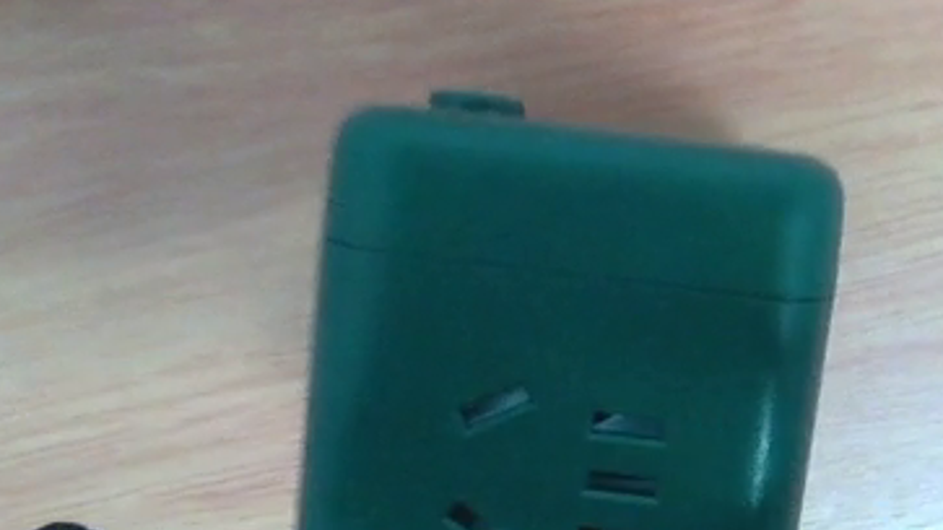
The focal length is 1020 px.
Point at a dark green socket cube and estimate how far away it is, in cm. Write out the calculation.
Position in the image: (572, 328)
Opposite edges: (318, 347), (810, 408)
Size in pixels = sqrt((810 - 318)^2 + (408 - 347)^2) = 496 px
Actual size: about 5.4 cm
Distance = focal length * actual size / size in pixels = 1020 * 5.4 / 496 = 11.1 cm
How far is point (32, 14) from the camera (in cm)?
16.1
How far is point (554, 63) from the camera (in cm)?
16.1
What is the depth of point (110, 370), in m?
0.167
